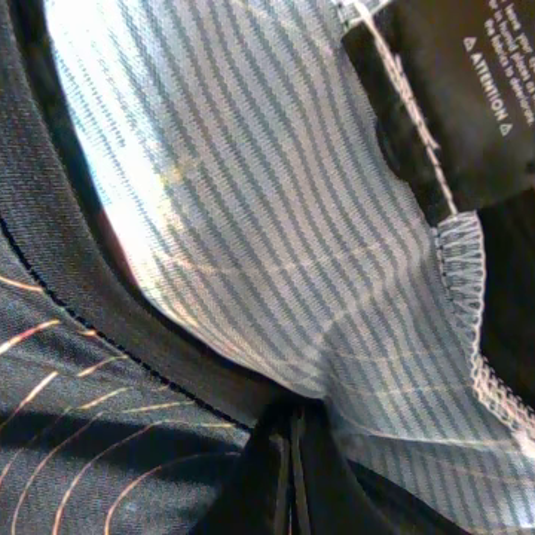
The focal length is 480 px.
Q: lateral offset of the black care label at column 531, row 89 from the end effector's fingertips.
1.3 in right
